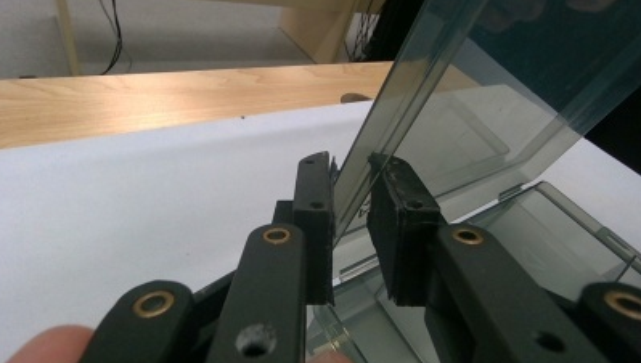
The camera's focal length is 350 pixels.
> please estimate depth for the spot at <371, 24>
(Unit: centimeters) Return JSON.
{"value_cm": 170}
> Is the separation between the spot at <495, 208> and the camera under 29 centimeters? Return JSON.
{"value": true}
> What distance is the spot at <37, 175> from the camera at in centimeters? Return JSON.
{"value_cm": 18}
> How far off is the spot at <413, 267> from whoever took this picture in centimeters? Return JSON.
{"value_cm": 8}
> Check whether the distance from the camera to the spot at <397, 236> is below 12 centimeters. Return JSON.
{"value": true}
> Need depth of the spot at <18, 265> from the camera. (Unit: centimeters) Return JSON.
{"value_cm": 15}
